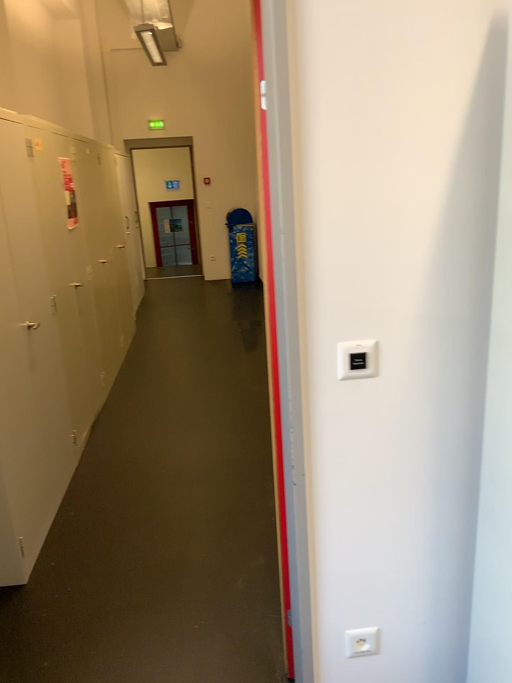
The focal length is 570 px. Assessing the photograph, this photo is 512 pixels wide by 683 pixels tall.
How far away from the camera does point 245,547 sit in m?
2.47

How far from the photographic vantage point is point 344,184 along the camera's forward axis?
1.20m

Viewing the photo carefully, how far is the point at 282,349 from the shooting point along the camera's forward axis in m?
1.46

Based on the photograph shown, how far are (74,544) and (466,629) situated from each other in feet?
5.64

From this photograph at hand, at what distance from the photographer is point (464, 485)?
144 centimetres

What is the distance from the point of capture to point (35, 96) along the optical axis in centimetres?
443

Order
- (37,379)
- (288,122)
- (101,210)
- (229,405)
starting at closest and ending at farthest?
(288,122) < (37,379) < (229,405) < (101,210)

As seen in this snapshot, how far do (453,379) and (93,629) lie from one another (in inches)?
63.2

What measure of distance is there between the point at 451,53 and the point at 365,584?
1.27 m

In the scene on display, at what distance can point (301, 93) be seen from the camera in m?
1.14

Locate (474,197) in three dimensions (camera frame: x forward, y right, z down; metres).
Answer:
(1.23, 0.48, -0.30)

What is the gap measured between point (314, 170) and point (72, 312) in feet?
8.40

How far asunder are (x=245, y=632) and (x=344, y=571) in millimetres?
763

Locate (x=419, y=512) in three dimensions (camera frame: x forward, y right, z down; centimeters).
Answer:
(144, 42, 45)

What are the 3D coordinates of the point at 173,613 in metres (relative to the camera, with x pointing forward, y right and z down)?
(2.12, -0.30, 1.04)

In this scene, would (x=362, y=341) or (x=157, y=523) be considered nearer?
(x=362, y=341)

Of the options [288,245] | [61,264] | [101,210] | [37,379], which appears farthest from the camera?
[101,210]

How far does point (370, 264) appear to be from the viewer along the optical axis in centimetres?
125

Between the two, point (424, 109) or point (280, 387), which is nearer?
point (424, 109)

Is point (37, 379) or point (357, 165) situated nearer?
point (357, 165)

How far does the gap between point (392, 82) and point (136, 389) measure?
3.59m

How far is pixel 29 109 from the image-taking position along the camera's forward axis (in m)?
4.36

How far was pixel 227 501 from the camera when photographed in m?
2.83
